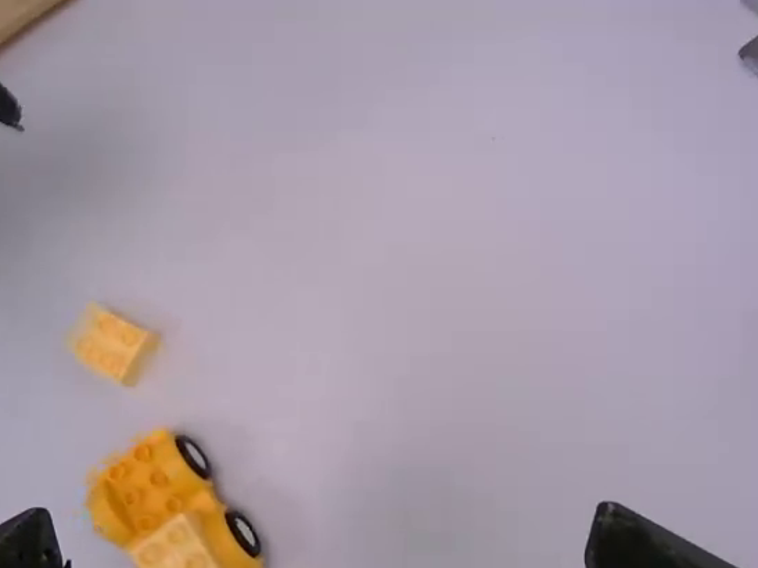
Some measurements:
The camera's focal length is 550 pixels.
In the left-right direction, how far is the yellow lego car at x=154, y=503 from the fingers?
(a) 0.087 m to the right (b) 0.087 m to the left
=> b
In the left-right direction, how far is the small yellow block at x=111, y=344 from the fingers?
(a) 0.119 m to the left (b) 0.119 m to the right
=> a
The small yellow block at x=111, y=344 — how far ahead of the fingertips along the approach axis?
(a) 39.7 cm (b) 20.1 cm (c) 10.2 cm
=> b
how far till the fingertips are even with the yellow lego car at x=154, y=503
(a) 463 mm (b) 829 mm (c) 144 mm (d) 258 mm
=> c
